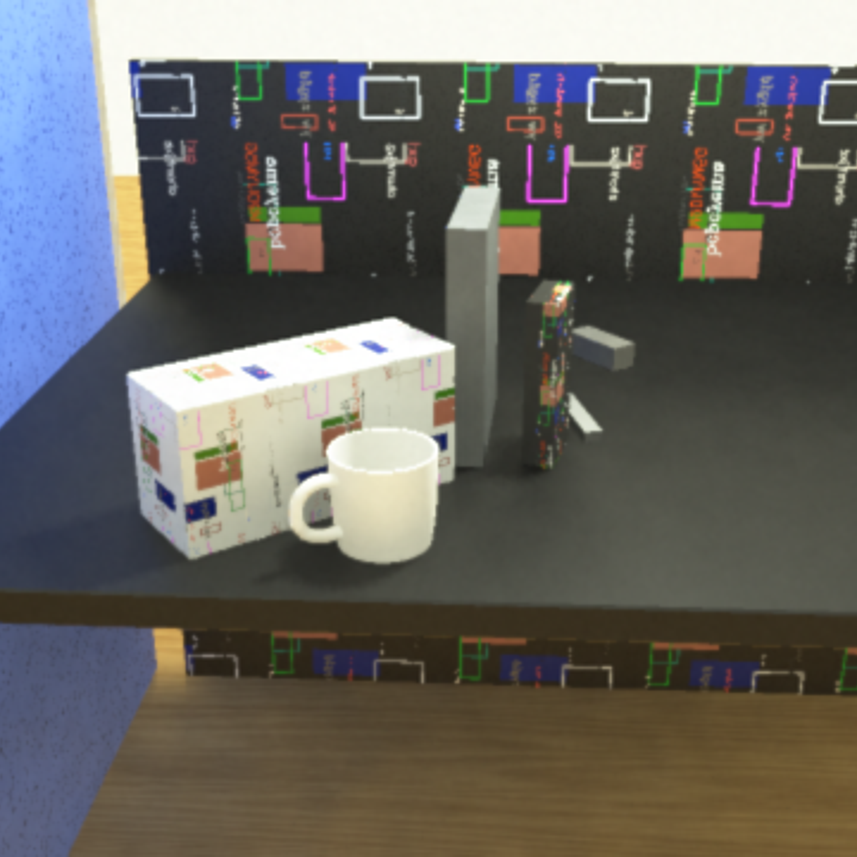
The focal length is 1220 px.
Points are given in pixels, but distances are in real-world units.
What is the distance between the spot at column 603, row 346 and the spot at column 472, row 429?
around 29.8 cm
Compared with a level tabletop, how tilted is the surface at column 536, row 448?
around 90°
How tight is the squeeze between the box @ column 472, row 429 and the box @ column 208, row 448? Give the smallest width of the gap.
around 1.1 cm
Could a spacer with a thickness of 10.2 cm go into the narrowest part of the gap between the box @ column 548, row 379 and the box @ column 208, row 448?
no
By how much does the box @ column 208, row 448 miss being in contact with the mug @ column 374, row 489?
around 1.6 cm
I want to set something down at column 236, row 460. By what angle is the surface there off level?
around 90°
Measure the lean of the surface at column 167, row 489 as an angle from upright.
around 0°
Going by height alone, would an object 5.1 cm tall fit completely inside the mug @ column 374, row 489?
yes
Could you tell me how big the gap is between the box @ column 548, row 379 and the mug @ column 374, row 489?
around 14.0 cm
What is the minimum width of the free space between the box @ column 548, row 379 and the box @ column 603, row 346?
around 19.3 cm
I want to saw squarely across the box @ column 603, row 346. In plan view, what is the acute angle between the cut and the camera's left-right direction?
around 35°
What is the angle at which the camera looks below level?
around 23°
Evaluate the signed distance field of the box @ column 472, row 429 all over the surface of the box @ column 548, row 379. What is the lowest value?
around 3.3 cm
